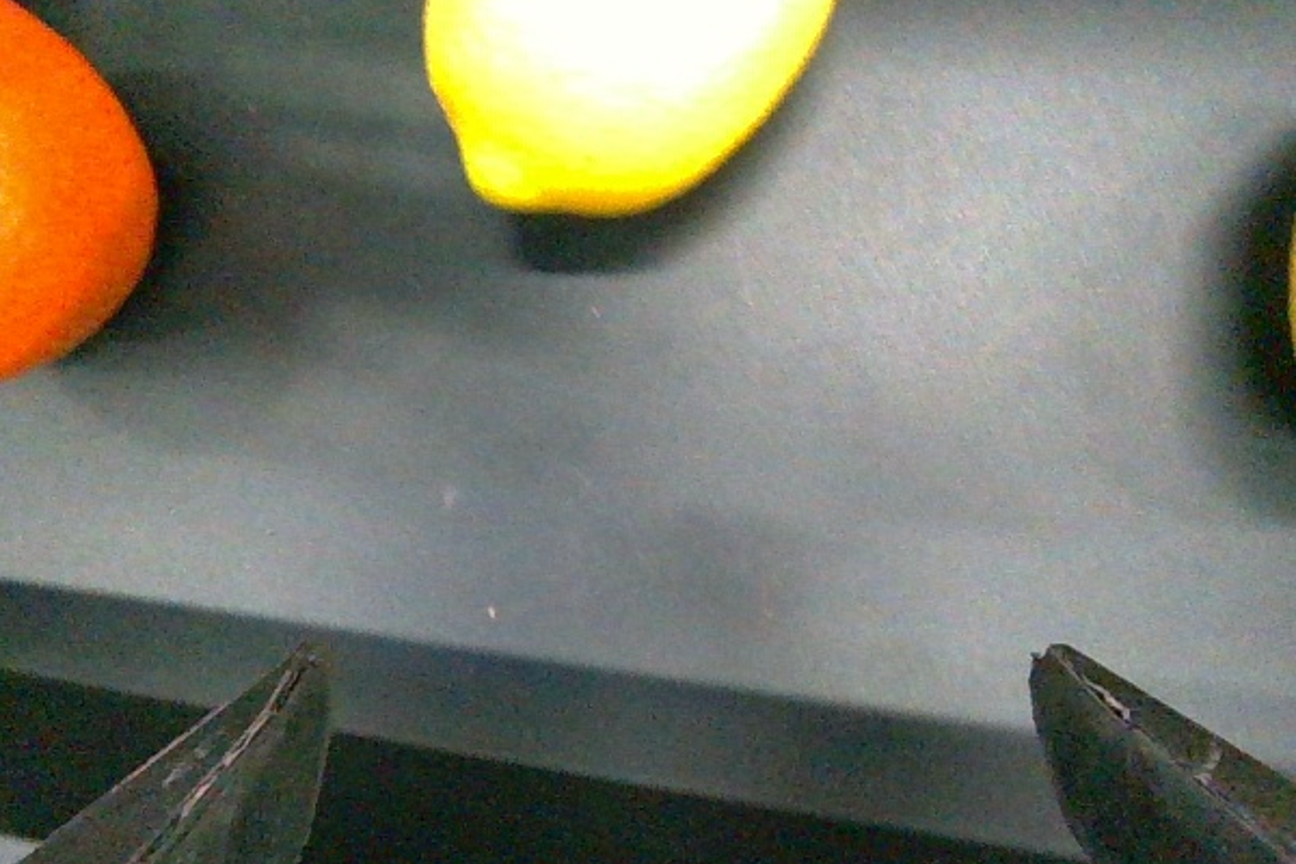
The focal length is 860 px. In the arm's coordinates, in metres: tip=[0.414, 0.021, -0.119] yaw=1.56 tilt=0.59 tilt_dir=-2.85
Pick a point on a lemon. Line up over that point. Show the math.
Lemon: pixel (629, 63)
Spot straight below the gripper: (722, 595)
Error right in the picture ≈ -0.012 m
Error up in the picture ≈ 0.094 m
Picture right, in the arm's axes = (cos(yaw), sin(yaw)) = (cos(1.56), sin(1.56)) = (0.011, 1.000)
Picture up, in the arm's axes = (-sin(yaw), cos(yaw)) = (-1.000, 0.011)
Move = error right * picture right + error up * picture up = -0.012 * (0.011, 1.000) + 0.094 * (-1.000, 0.011) = (-0.094, -0.011) m
Goal = tip + move = (0.414, 0.021) + (-0.094, -0.011) = (0.320, 0.010) m
Length of the move = sqrt((-0.094)^2 + (-0.011)^2) = 0.095 m
Lined up before the move (within 0.02 m)? 0.095 >= 0.02, so no
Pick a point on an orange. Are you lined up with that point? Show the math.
Orange: pixel (9, 171)
Spot straight below the gripper: (722, 595)
Error right in the picture ≈ -0.128 m
Error up in the picture ≈ 0.081 m
Picture right, in the arm's axes = (cos(yaw), sin(yaw)) = (cos(1.56), sin(1.56)) = (0.011, 1.000)
Picture up, in the arm's axes = (-sin(yaw), cos(yaw)) = (-1.000, 0.011)
Move = error right * picture right + error up * picture up = -0.128 * (0.011, 1.000) + 0.081 * (-1.000, 0.011) = (-0.082, -0.127) m
Goal = tip + move = (0.414, 0.021) + (-0.082, -0.127) = (0.332, -0.106) m
Length of the move = sqrt((-0.082)^2 + (-0.127)^2) = 0.151 m
Lined up (within 0.02 m)? 0.151 >= 0.02, so no
